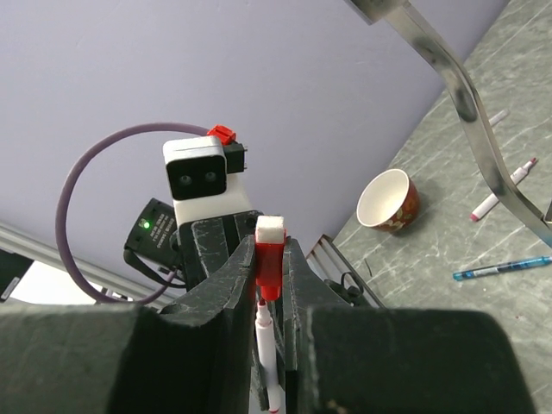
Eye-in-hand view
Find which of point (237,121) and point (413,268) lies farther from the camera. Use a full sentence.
Of point (237,121) and point (413,268), the one farther from the camera is point (237,121).
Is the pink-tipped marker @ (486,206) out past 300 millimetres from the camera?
Yes
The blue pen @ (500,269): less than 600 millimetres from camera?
Yes
